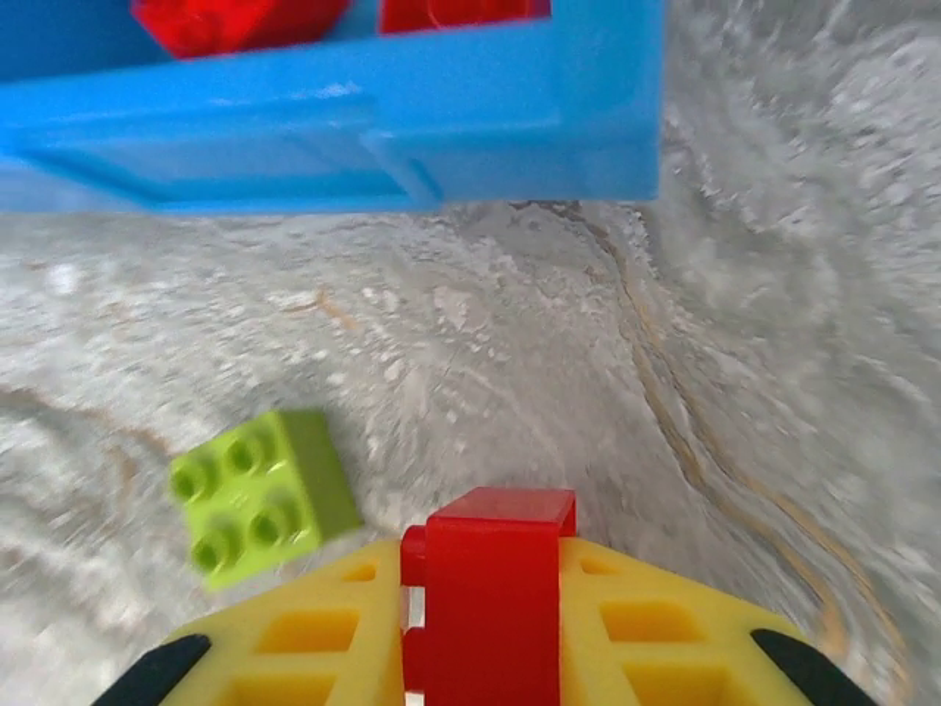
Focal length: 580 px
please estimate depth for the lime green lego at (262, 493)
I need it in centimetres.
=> 12 cm
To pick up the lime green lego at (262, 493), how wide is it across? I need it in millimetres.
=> 36 mm
